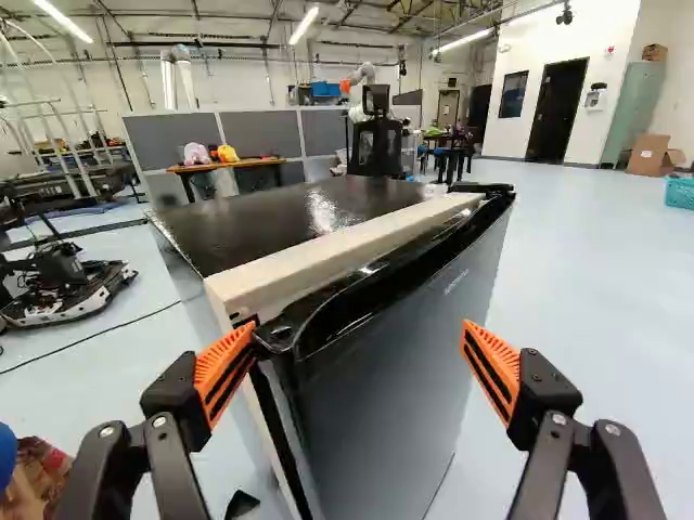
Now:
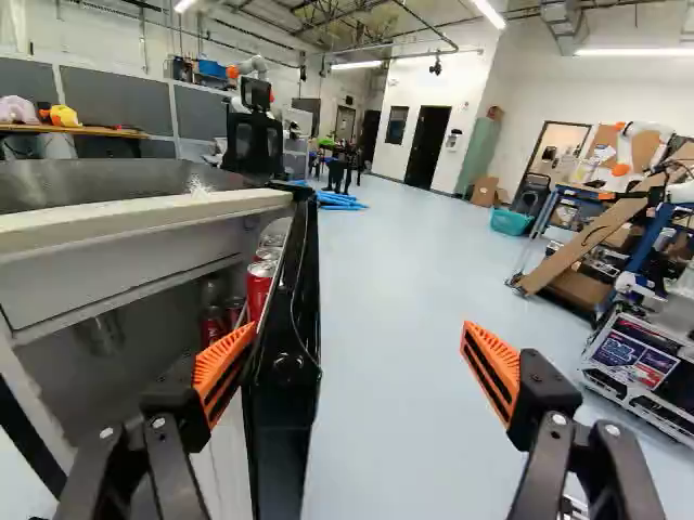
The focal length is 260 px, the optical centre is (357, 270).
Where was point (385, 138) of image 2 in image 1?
[498, 113]
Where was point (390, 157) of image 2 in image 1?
[506, 134]
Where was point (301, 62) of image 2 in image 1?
[401, 57]
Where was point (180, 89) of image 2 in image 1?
[305, 113]
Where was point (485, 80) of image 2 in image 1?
[636, 13]
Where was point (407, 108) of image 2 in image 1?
[525, 73]
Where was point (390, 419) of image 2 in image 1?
hidden
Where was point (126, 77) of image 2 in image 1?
[264, 112]
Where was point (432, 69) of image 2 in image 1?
[559, 20]
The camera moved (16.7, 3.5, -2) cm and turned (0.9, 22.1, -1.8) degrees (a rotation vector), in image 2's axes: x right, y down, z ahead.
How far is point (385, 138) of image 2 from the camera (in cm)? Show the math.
Same point in image 1: (498, 113)
Lens distortion: small
Corrected for the turn = (498, 113) rotated by (-0.9, -22.1, 1.8) degrees = (389, 139)
Shift in x = 389 - 385 = 4 px, too small to triangulate
Estimated depth: about 745.3 cm
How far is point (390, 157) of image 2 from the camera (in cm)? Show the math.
Same point in image 1: (506, 134)
Lens distortion: small
Corrected for the turn = (506, 134) rotated by (-0.9, -22.1, 1.8) degrees = (395, 159)
Shift in x = 395 - 390 = 5 px, too small to triangulate
Estimated depth: about 746.7 cm
